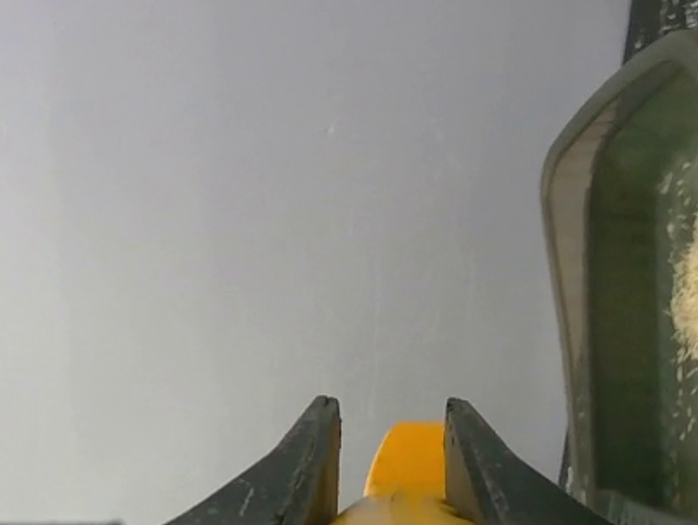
Tell me the distance from the viewpoint to the spot at pixel (x=461, y=103). Roughly is fine. Don't use digits.
Answer:
twenty-seven inches
Please verify whether the lens is less than 10 inches from the spot at pixel (x=600, y=239). Write 1 for yes and 0 for no.
Answer:
0
The spot at pixel (x=297, y=146): less than 10 inches from camera? Write 1 for yes and 0 for no.
Answer:
0
Depth reading at the spot at pixel (x=132, y=35)? Roughly is fine. Don't use digits.
Answer:
twenty-six inches
